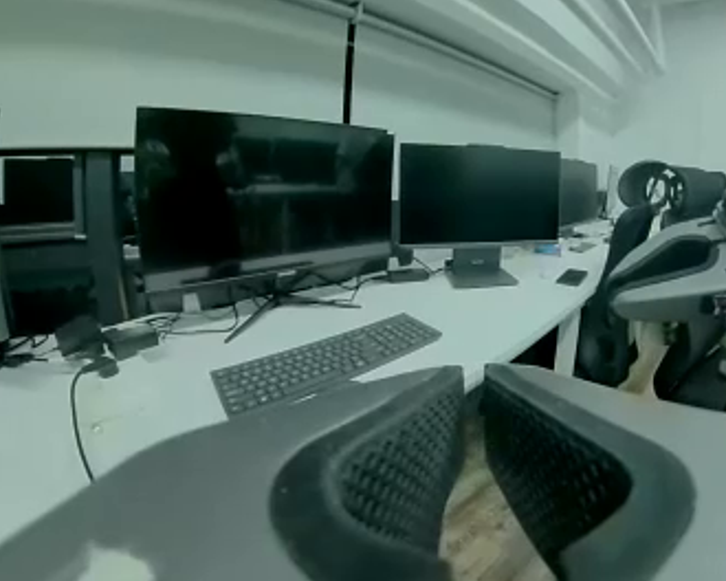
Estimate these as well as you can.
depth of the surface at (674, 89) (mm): 1691
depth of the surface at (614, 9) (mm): 945
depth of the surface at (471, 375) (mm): 573
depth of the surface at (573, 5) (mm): 1017
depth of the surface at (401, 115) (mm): 1353
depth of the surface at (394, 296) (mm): 975
